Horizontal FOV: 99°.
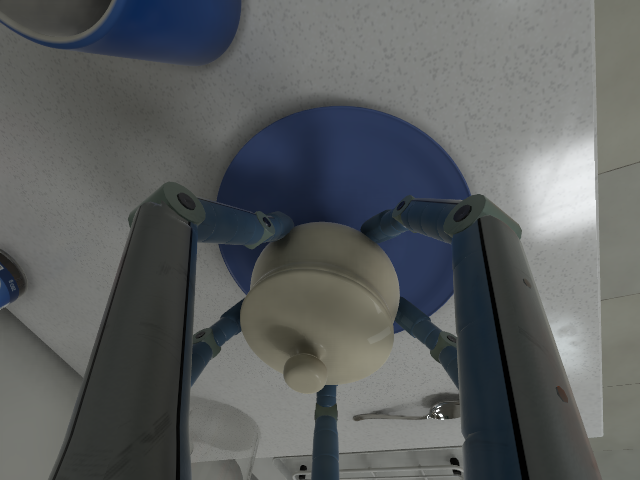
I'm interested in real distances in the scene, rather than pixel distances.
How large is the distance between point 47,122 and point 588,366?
0.52m

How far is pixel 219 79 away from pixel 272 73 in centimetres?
3.8

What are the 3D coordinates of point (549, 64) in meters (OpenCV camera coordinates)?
(0.134, -0.102, 0.160)

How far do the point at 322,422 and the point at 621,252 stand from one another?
5.035 ft

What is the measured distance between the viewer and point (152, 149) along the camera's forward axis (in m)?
0.22

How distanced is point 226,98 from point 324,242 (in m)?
0.14

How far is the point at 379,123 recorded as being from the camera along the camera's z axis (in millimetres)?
171

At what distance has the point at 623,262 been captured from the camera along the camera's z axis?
1115 millimetres

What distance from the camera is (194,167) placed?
0.22m

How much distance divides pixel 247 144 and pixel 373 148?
0.281 feet

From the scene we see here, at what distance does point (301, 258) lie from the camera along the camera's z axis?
13.0cm

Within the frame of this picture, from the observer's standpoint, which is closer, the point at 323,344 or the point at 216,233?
the point at 216,233

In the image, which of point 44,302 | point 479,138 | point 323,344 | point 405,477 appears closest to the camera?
point 323,344

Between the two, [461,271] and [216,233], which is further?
[216,233]

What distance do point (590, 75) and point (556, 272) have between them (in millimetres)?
138

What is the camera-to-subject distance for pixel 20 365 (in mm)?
347

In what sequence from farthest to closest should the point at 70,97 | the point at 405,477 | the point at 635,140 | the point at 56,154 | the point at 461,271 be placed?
the point at 635,140 → the point at 405,477 → the point at 56,154 → the point at 70,97 → the point at 461,271

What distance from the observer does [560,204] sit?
7.64 inches

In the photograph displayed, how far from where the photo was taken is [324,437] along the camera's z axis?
5.68 inches

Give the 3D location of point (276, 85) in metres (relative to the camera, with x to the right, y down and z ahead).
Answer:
(-0.030, -0.105, 0.186)

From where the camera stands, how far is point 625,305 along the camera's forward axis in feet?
3.94

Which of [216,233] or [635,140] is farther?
[635,140]

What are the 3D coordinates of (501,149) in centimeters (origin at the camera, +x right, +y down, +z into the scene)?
(12.2, -6.1, 18.4)
